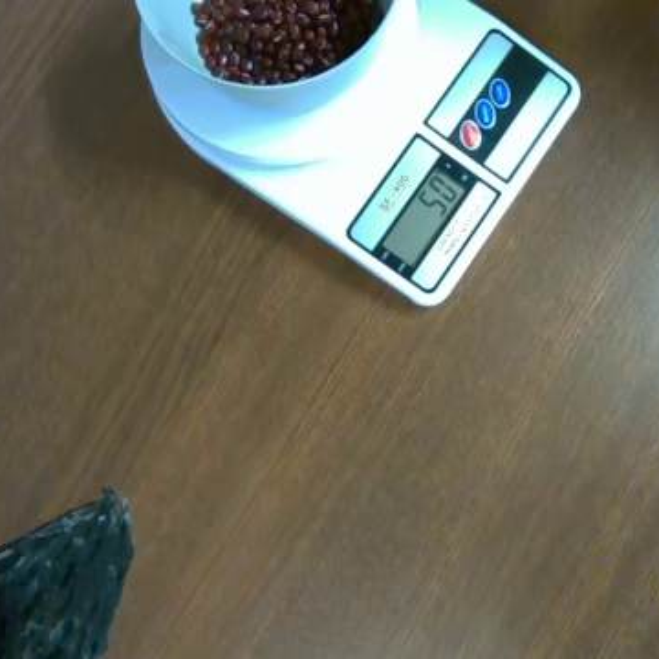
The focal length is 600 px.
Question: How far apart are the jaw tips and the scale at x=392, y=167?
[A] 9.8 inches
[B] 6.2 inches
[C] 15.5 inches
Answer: A

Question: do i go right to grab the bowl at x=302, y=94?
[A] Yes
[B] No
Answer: B

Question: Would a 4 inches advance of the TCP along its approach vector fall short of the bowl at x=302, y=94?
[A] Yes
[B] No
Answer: A

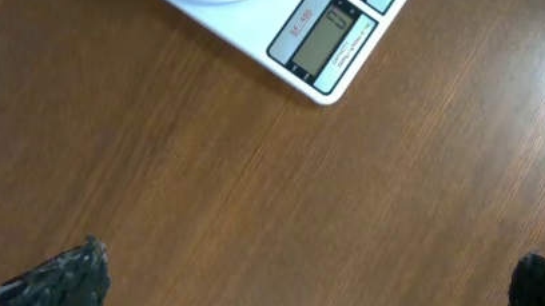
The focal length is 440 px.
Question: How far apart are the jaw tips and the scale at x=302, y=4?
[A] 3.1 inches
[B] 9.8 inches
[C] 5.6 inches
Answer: B

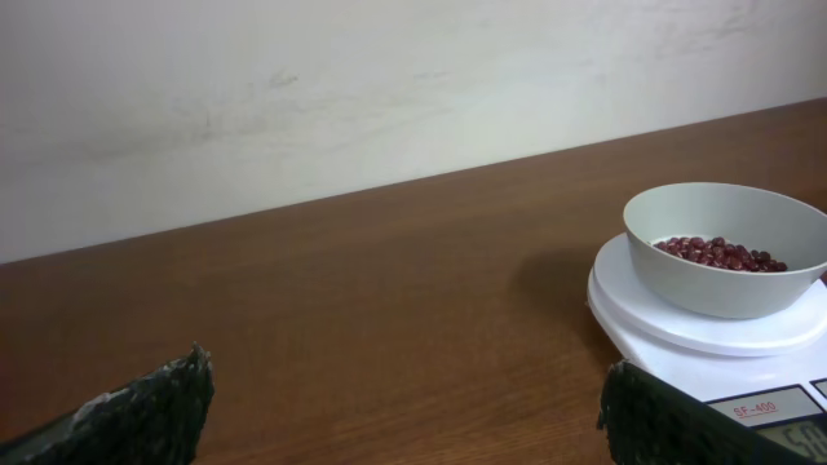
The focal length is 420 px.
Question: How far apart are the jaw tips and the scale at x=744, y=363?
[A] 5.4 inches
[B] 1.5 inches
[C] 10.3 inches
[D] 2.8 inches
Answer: C

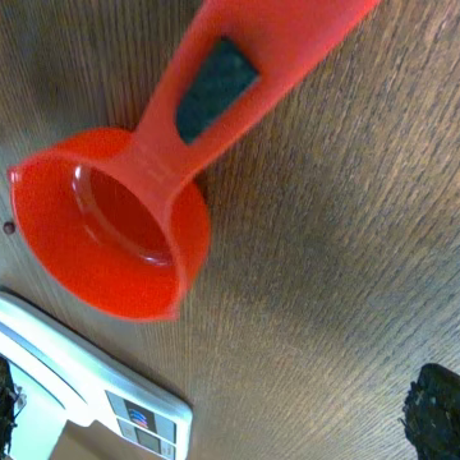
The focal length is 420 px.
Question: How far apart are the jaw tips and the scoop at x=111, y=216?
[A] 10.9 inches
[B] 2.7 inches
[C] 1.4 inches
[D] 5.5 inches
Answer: B

